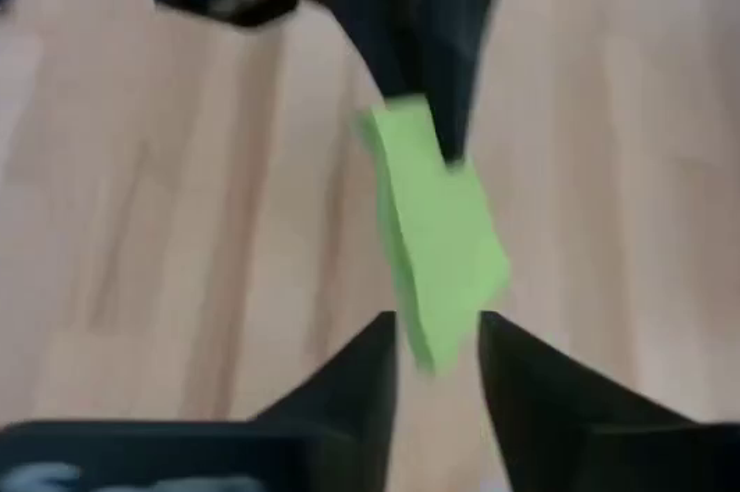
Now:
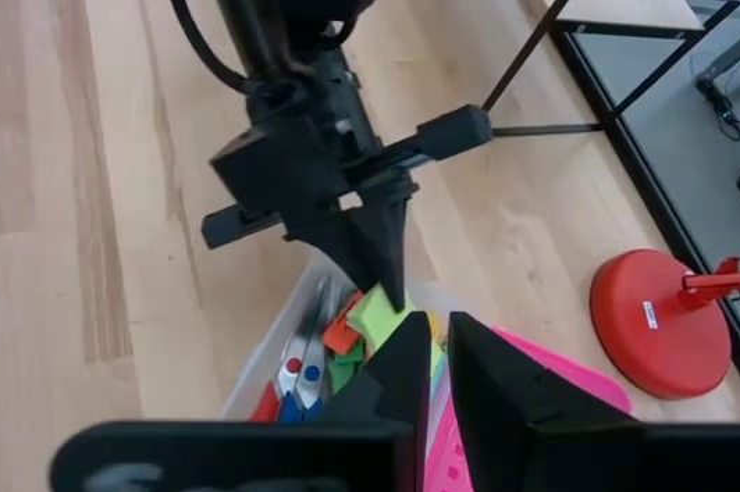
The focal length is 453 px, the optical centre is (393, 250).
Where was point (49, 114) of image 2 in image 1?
[215, 185]
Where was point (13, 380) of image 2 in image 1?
out of view
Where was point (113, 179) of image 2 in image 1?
[264, 293]
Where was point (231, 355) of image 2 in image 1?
out of view
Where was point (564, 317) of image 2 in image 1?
out of view
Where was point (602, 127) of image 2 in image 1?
out of view
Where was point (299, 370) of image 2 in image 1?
out of view
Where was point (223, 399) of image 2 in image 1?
out of view
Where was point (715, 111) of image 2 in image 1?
out of view
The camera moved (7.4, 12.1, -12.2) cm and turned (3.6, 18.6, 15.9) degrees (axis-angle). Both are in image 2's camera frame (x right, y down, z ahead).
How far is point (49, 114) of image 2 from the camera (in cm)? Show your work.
Match in image 1: (215, 185)
Lens distortion: small
Corrected for the turn = (215, 185) rotated by (-3.6, -18.6, -15.9) degrees = (5, 288)
Shift in y = 288 − 114 = 174 px
Pixels from centre = 288 − 250 = 38 px
Depth = (focal length × move down − pixels from centre × move ahead) ÷ shift = (453 × 12.1 − 38 × (-12.2)) ÷ 174 = (5481.3 − (-463.6)) ÷ 174 = 5944.9 ÷ 174 = 34.2 cm
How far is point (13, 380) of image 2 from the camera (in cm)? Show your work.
Match in image 1: out of view, so can't triangulate
Depth by eye ≈ 26.6 cm
